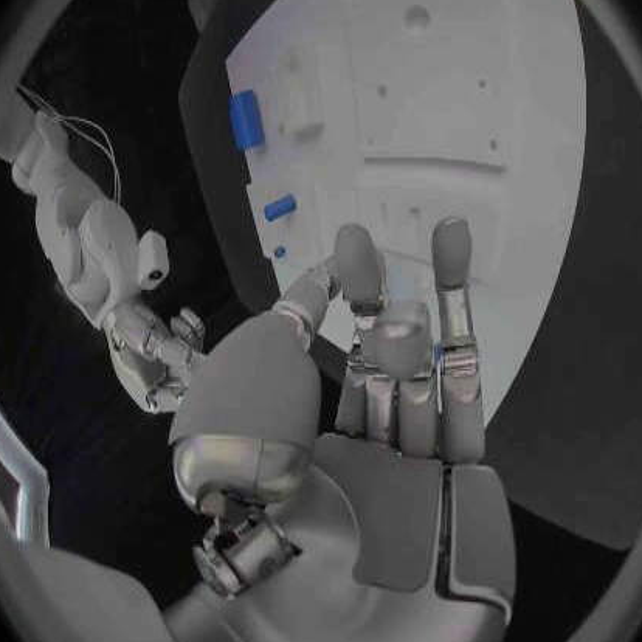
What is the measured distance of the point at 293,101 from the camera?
0.467ft

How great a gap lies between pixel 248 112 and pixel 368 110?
145 millimetres

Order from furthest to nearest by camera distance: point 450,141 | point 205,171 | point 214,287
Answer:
point 214,287 → point 205,171 → point 450,141

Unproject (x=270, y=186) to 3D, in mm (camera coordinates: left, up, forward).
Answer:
(66, 137, 243)

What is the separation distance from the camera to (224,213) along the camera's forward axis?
1.372 ft

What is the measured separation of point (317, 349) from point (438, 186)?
31.0 cm

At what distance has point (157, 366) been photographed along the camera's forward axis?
0.192m

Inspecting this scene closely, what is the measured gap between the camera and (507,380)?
139mm

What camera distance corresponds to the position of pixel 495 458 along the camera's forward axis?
0.183 metres

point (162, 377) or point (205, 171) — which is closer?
point (162, 377)

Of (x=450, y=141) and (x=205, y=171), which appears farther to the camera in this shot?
(x=205, y=171)

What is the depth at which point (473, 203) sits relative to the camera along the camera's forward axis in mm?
103

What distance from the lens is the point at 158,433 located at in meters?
0.776

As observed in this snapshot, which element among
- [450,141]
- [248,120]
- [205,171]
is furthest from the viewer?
[205,171]

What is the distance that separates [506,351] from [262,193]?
1.013ft

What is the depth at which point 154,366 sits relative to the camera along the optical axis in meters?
0.188

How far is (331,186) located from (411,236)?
88 mm

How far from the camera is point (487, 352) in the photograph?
14.5 centimetres

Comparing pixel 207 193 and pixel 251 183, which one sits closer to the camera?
pixel 251 183

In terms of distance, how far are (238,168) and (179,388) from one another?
27.9 cm

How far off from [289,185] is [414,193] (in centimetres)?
14.5

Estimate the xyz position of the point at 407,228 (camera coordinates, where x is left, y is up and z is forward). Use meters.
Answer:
(-0.066, 0.057, 0.147)

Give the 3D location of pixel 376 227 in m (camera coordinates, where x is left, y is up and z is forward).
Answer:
(-0.047, 0.065, 0.169)
